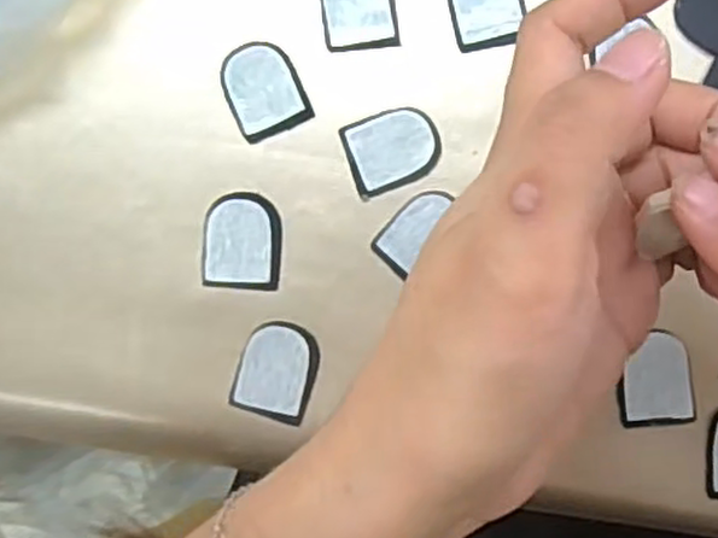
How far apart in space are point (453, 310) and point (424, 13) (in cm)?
17.1

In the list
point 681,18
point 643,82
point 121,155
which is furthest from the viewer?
point 121,155

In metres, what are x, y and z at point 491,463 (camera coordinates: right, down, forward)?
(0.027, 0.038, 0.168)

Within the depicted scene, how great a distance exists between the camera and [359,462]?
182mm

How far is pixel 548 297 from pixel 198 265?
0.614ft

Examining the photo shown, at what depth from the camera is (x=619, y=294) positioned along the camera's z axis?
0.205 m

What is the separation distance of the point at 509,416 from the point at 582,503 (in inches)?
6.58

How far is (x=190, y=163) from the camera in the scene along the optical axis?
317 mm

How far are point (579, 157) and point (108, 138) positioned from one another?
0.216 m

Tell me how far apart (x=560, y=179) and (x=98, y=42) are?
222 millimetres

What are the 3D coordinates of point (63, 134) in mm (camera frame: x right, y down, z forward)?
(-108, -51, 325)

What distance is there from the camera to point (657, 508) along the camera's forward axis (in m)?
0.304

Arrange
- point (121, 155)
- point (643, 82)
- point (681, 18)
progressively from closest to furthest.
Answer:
point (643, 82) < point (681, 18) < point (121, 155)

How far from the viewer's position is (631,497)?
306 mm

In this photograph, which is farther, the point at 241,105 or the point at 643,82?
the point at 241,105

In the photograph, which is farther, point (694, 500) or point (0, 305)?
point (0, 305)

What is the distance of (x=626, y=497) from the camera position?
0.306 m

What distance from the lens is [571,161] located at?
0.154 m

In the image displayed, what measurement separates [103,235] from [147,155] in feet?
0.112

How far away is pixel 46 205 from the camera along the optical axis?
328 millimetres

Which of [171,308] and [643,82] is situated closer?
[643,82]

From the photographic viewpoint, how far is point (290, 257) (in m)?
0.315

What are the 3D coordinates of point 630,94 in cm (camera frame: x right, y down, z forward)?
(5.3, -3.4, 15.7)
